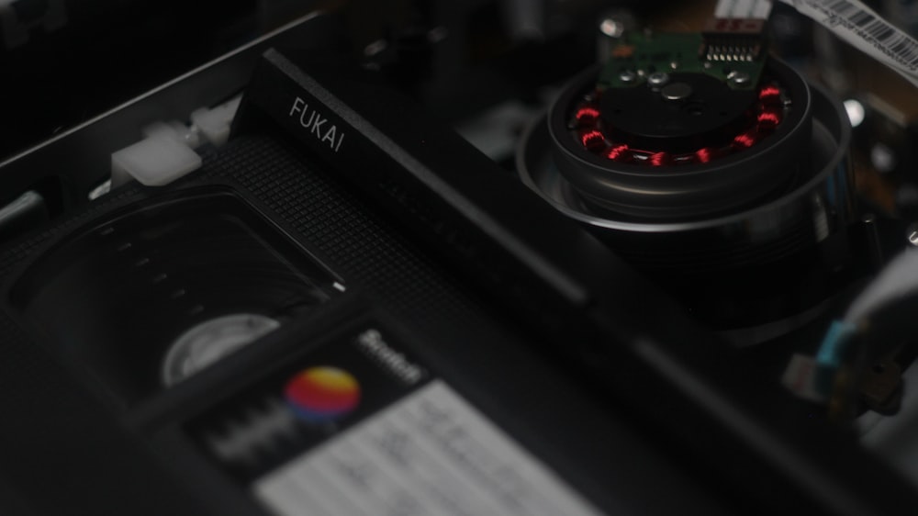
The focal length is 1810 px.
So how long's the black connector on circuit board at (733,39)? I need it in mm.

11 millimeters

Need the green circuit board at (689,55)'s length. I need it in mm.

29 millimeters

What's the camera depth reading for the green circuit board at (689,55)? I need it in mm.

329 millimeters

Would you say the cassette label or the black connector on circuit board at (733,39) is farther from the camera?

The black connector on circuit board

